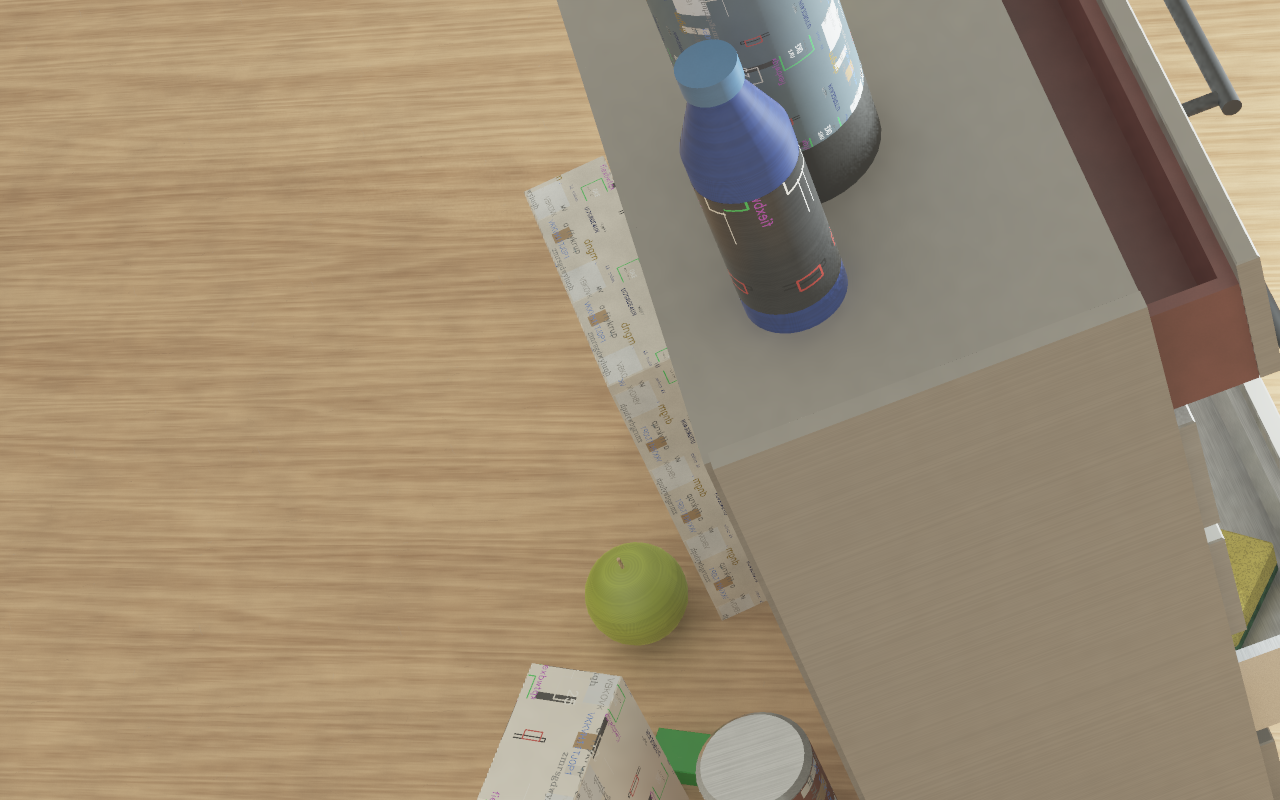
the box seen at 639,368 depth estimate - 1.8 metres
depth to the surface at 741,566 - 2.0 metres
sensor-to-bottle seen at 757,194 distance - 1.4 metres
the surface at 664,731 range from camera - 2.0 metres
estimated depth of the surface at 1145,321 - 1.4 metres
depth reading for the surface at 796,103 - 1.5 metres
